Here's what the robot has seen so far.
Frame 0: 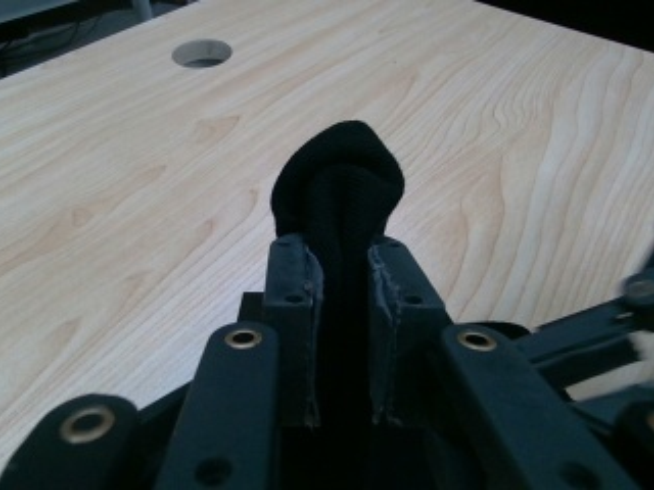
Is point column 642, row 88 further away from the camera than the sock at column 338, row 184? yes
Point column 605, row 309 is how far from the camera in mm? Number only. 121
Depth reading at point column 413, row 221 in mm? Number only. 248
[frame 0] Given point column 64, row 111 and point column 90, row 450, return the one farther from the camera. point column 64, row 111
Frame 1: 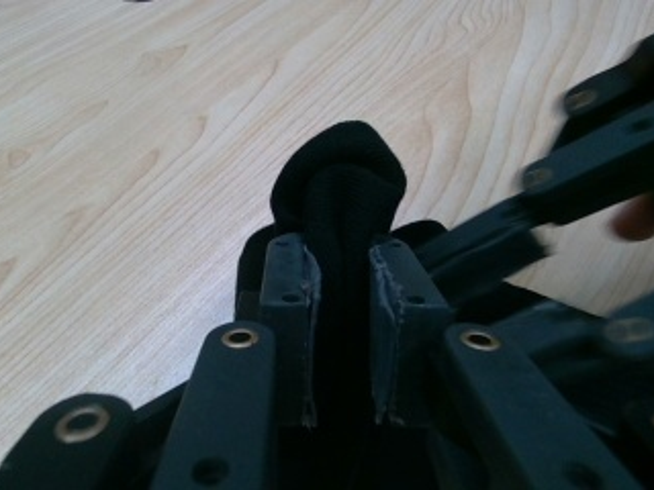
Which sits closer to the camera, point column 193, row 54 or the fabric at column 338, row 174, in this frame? fabric at column 338, row 174
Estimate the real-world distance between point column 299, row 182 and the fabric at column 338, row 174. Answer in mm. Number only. 12
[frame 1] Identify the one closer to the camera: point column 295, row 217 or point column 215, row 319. point column 295, row 217
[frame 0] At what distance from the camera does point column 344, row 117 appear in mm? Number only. 308
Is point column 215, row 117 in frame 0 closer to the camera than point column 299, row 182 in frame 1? no
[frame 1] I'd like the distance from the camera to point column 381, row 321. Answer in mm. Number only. 87
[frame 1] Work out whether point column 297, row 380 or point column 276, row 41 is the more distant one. point column 276, row 41
